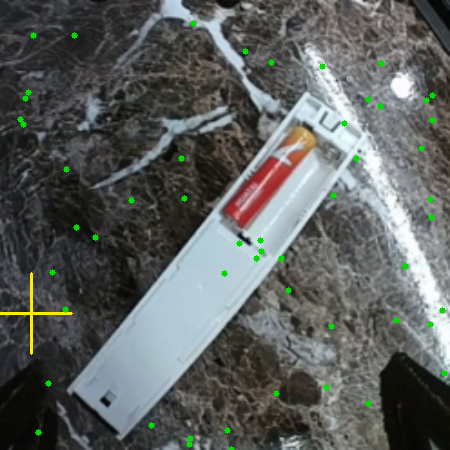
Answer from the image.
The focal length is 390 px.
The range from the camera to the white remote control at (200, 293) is 0.131 m.
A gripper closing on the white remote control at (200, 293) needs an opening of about 0.029 m.
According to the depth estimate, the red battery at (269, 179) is 0.135 m from the camera.
